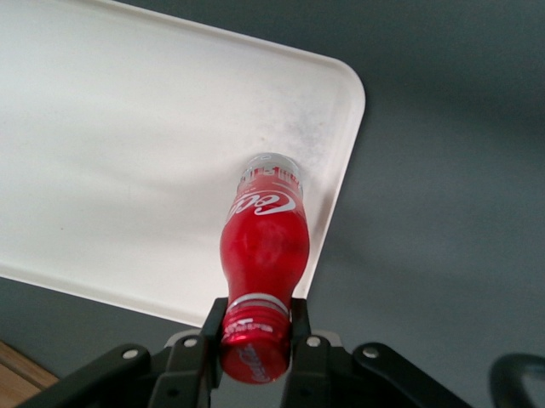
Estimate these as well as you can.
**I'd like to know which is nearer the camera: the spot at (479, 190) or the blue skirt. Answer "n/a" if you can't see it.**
n/a

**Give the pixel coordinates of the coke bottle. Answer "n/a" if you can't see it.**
(262, 246)

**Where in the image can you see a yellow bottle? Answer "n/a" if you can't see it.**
n/a

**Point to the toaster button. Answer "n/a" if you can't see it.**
n/a

